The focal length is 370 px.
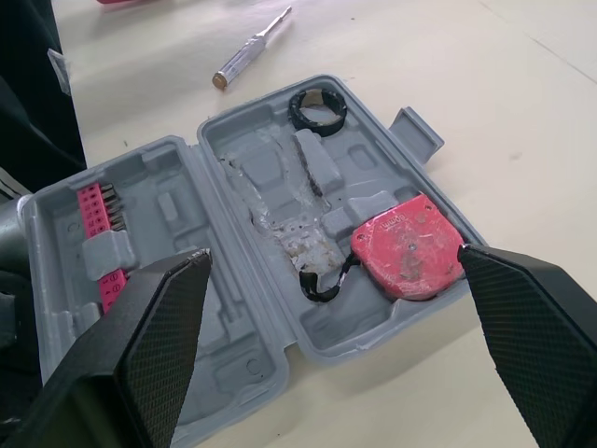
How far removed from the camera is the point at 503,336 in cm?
8.2

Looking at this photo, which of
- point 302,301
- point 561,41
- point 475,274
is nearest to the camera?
point 475,274

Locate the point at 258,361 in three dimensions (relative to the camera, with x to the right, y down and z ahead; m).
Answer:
(-0.022, 0.075, 0.195)

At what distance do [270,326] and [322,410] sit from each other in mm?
51

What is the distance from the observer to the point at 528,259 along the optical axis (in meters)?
0.079

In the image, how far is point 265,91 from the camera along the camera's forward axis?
32.8cm

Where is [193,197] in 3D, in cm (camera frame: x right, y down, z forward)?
(-7.5, -1.8, 25.6)

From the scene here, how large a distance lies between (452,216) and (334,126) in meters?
0.109

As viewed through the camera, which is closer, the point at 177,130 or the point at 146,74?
the point at 177,130

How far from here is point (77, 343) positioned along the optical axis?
0.061m

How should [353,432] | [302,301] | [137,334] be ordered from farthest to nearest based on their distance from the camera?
1. [302,301]
2. [353,432]
3. [137,334]

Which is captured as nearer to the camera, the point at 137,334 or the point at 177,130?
the point at 137,334

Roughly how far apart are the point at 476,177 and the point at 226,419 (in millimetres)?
225

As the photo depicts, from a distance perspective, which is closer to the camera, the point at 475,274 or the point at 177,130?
the point at 475,274

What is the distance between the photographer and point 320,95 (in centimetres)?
29.4

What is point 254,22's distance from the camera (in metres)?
0.386

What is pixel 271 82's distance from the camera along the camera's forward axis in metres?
0.334

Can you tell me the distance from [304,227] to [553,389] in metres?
0.183

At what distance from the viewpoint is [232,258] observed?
0.222m

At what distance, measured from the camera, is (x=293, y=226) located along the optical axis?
0.243 meters

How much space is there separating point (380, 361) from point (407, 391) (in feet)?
0.065

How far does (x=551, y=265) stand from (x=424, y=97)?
0.269m

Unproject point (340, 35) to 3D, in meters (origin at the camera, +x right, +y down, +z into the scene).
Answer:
(0.040, -0.188, 0.367)
